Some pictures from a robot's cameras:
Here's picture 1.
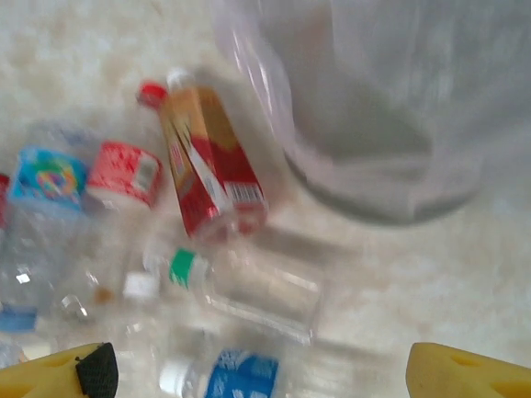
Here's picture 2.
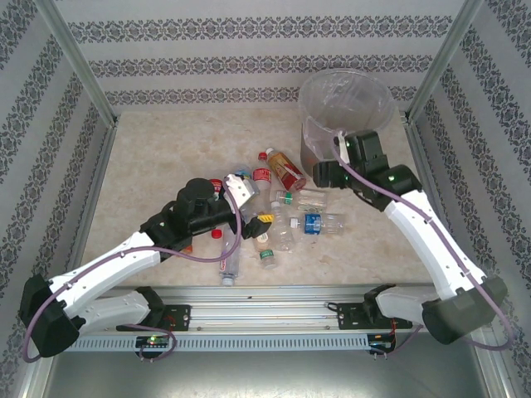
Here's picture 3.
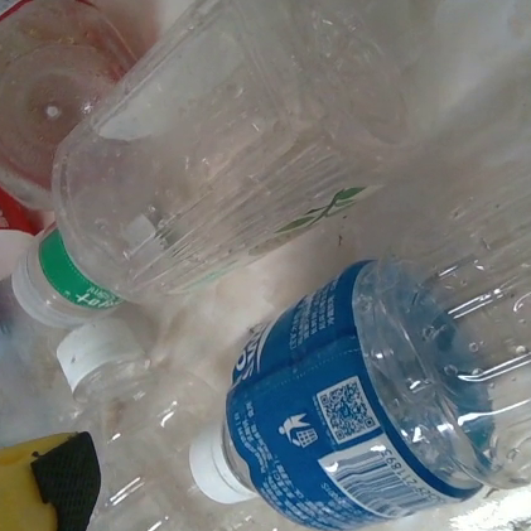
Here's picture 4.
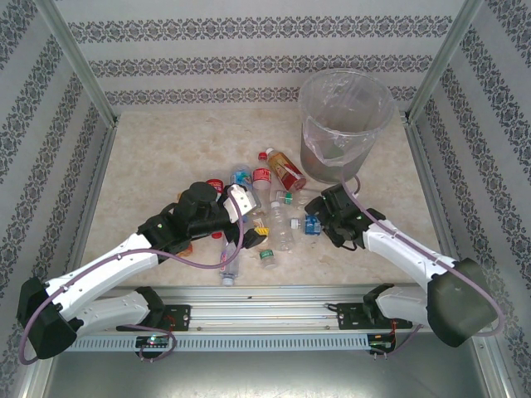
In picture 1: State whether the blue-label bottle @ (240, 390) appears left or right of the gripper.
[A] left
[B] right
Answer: [A] left
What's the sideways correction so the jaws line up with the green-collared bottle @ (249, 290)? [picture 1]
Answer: 0.009 m to the left
